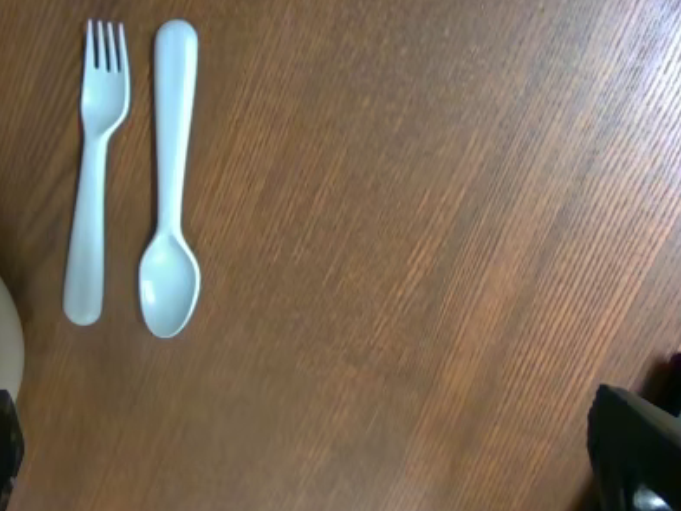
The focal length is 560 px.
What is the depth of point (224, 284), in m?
0.301
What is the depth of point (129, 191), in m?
0.300
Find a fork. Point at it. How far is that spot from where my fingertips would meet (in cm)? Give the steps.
Where the fingertips would meet: at (288, 422), depth: about 9.5 cm
Fork: at (104, 104), depth: about 29.0 cm
Ahead = object depth - fingertip depth = 29.0 - 9.5 = 19.5 cm
Right of the fingertips: about -9.5 cm
Down from the fingertips: about -9.2 cm
Total distance = sqrt(ahead^2 + right^2 + down^2) = sqrt(19.5^2 + (-9.5)^2 + (-9.2)^2) = 23.6 cm
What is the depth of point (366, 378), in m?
0.299
